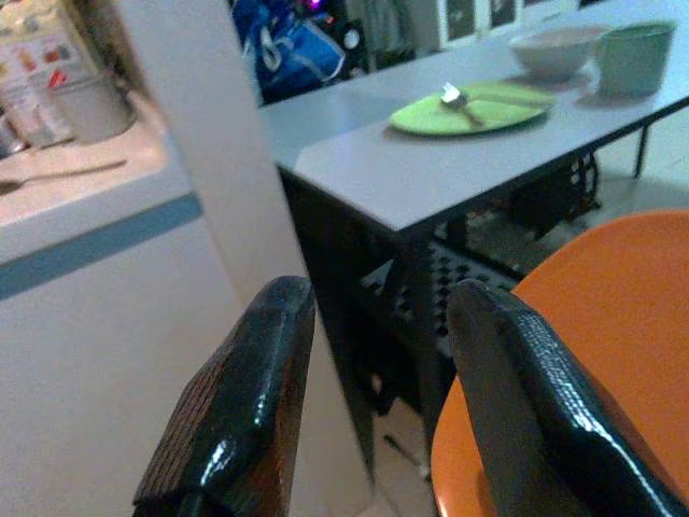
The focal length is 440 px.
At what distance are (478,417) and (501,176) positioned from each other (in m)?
0.44

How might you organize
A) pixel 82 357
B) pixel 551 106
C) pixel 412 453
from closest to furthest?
pixel 82 357 → pixel 551 106 → pixel 412 453

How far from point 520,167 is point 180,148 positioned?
371mm

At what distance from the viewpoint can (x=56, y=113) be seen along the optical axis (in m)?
0.69

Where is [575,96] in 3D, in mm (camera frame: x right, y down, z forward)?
(346, -243, 660)

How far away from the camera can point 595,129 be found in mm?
545

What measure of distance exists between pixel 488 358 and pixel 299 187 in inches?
21.81

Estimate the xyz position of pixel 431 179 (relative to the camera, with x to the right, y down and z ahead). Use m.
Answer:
(0.098, -0.090, 0.508)

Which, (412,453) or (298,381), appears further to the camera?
(412,453)

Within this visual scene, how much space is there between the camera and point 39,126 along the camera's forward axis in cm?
69.6

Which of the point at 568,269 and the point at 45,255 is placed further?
the point at 45,255

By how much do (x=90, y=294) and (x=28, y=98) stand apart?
0.40m

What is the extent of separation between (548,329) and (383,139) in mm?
616

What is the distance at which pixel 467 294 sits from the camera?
92 mm

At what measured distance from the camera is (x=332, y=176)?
1.885 ft

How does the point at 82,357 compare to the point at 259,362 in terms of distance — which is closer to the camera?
the point at 259,362

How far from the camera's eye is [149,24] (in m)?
0.40

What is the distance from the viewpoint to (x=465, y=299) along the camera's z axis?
9.2 centimetres

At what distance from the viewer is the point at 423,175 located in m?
0.52

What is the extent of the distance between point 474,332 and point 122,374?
56.1cm

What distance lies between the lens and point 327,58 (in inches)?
44.97

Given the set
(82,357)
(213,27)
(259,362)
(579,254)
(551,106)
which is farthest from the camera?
(551,106)

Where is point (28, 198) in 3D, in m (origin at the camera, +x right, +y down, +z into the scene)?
(-0.342, -0.062, 0.469)
